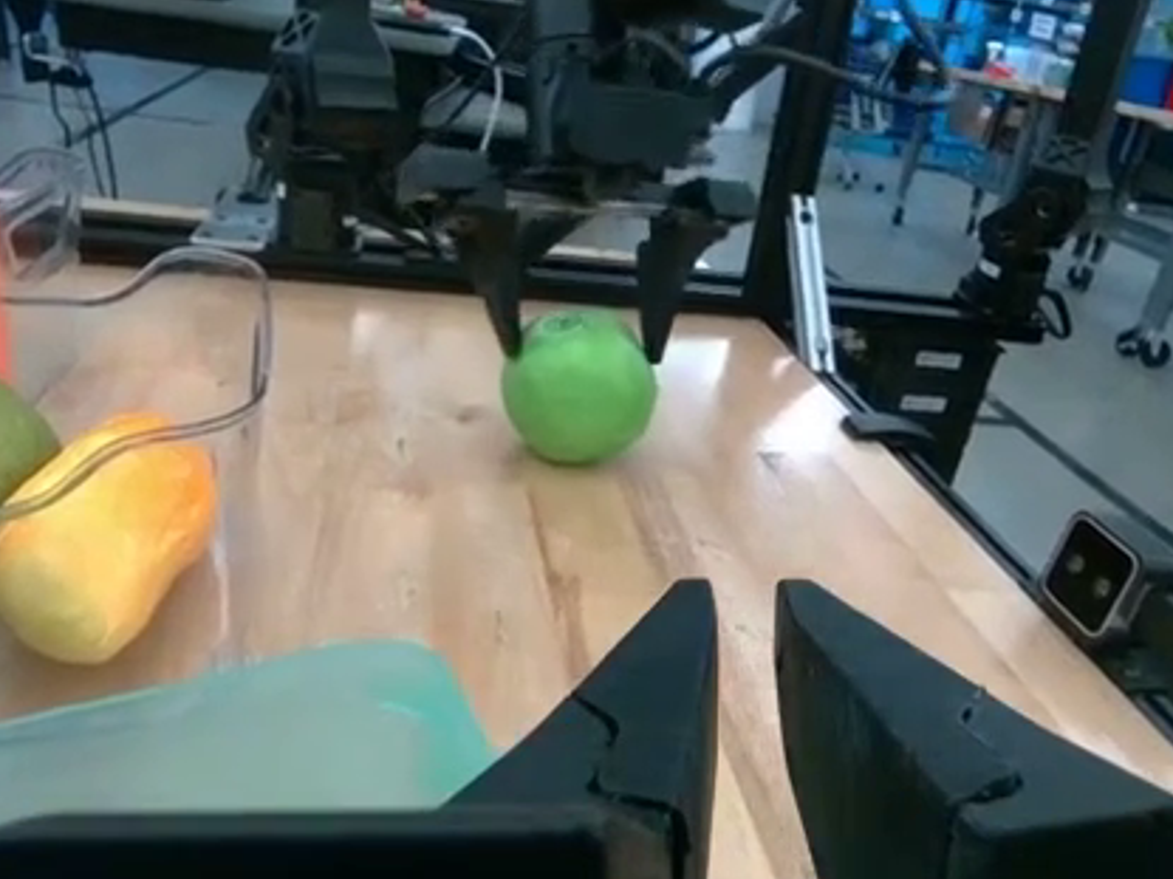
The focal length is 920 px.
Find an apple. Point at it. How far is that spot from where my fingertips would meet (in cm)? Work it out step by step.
Where the fingertips would meet: pixel (742, 611), depth ≈ 11.0 cm
Apple: pixel (580, 394), depth ≈ 45.5 cm
Forward = object depth - fingertip depth = 45.5 - 11.0 = 34.5 cm
Right of the fingertips ≈ -4.8 cm
Down from the fingertips ≈ -4.7 cm
Straight-line distance = √(forward² + right² + down²) = √(34.5² + (-4.8)² + (-4.7)²) = 35.1 cm
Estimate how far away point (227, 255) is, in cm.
66.7
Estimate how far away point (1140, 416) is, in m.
3.42
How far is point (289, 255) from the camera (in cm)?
67.3
